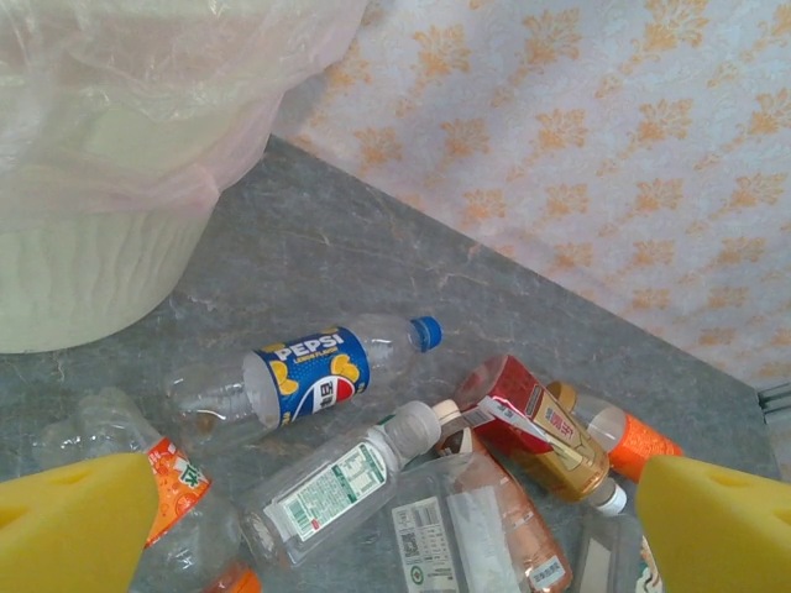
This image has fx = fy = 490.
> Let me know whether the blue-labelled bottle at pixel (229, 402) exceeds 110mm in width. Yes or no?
no
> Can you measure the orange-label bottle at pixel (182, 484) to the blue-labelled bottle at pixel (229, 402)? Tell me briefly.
~55mm
